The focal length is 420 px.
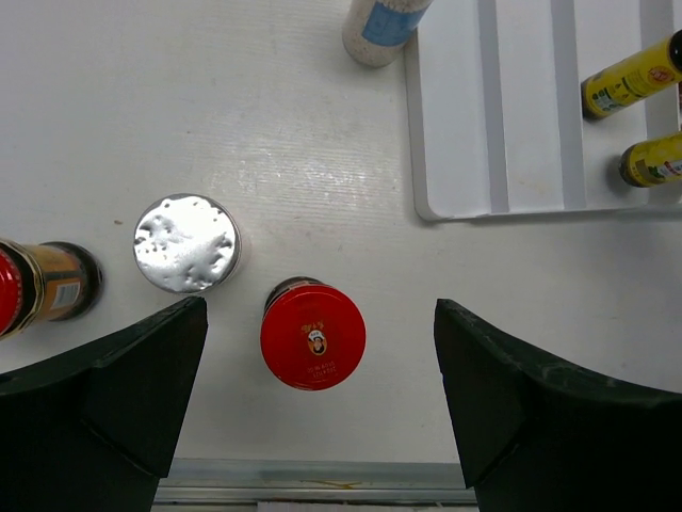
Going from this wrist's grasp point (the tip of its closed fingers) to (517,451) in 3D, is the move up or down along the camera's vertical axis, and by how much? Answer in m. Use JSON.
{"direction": "down", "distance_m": 0.020}

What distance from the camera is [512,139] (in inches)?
16.54

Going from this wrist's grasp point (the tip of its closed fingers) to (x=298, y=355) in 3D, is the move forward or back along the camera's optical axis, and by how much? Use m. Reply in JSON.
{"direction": "forward", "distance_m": 0.107}

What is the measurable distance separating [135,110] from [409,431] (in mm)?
392

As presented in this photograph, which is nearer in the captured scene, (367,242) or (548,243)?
(367,242)

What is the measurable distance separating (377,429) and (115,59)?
415mm

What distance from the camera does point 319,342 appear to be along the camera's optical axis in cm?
25.9

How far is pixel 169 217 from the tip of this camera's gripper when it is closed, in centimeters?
12.6

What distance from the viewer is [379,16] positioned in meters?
0.32

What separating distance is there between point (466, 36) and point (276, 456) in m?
0.44

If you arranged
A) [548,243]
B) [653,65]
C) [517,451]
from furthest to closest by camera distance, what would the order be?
[548,243], [653,65], [517,451]

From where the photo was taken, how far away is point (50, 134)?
1.175ft

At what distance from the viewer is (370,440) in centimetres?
40.1

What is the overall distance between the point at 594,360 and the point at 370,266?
0.856ft

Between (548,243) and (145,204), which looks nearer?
(145,204)

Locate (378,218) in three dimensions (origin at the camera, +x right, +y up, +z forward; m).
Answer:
(0.044, 0.040, 0.401)

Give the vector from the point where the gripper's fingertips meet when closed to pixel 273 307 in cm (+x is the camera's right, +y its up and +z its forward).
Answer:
(-3.1, -1.2, 10.7)

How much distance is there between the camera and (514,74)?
418 millimetres

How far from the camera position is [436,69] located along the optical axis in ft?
1.33

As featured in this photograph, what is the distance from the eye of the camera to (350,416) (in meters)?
0.40

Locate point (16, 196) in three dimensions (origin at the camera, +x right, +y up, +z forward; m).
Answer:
(-0.271, 0.054, 0.354)

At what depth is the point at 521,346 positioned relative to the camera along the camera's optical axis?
0.10 m

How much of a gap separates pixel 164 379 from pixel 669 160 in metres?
0.43

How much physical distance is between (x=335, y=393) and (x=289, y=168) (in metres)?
0.21

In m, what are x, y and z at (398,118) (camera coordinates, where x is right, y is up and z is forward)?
(0.063, 0.136, 0.404)

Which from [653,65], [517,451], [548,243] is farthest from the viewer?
[548,243]

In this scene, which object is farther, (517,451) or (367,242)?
(367,242)
